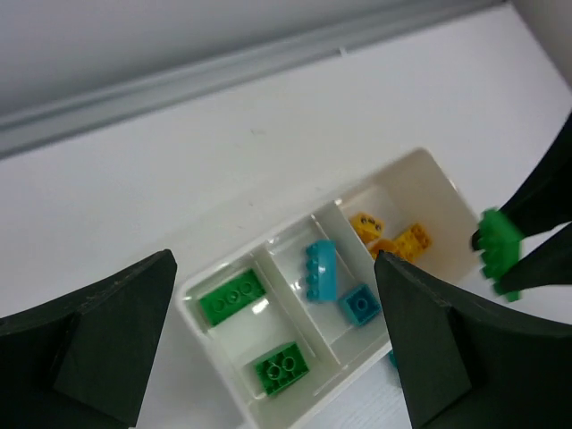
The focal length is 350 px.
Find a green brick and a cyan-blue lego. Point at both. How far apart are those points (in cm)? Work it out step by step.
Green brick: pixel (225, 301), depth ≈ 35.0 cm
Cyan-blue lego: pixel (323, 281), depth ≈ 36.4 cm
Offset in the image plane ≈ 10.0 cm
Depth offset = 36.4 - 35.0 = 1.4 cm
Distance = sqrt(offset in the image plane^2 + depth offset^2) = sqrt(10.0^2 + 1.4^2) = 10.1 cm
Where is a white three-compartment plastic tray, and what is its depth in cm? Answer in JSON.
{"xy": [412, 191], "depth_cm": 42.0}
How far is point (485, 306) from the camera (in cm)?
8.5
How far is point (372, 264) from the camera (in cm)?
35.2
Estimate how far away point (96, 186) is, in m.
0.363
